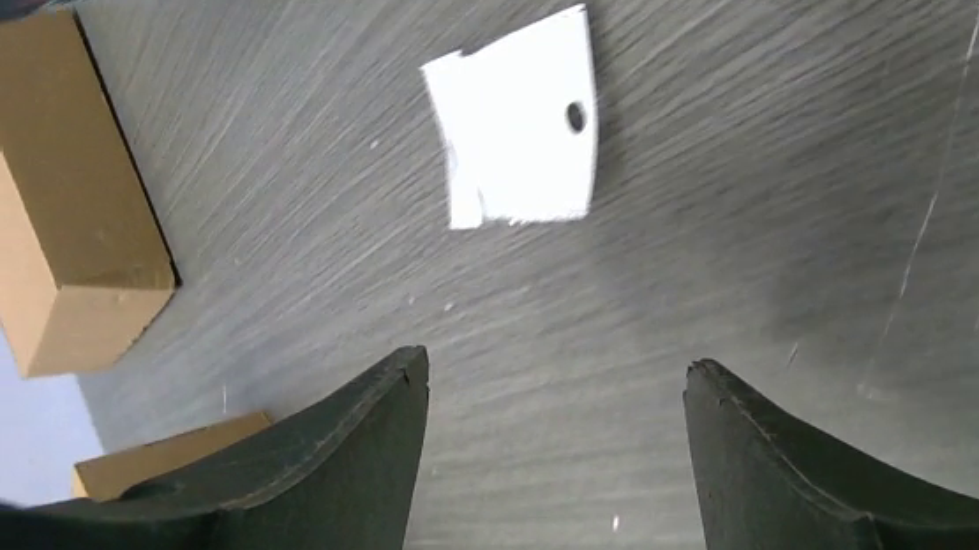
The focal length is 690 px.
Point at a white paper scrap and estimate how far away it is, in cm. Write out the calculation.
Pixel: (515, 140)
Endpoints: (503, 37), (536, 221)
Span in pixels = sqrt((536 - 503)^2 + (221 - 37)^2) = 187 px
True span ≈ 5.0 cm
Distance = focal length * true span / span in pixels = 690 * 5.0 / 187 = 18.4 cm
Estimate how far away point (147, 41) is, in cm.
36.3
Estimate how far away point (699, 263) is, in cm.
16.7
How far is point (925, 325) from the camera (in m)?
0.135
